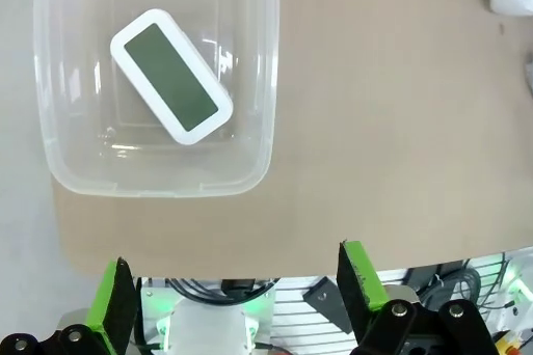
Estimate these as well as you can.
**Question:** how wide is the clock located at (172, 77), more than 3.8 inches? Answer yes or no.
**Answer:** no

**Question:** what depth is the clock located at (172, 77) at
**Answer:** The depth is 36.4 centimeters.

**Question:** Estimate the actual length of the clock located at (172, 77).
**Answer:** Estimated 13.7 centimeters.

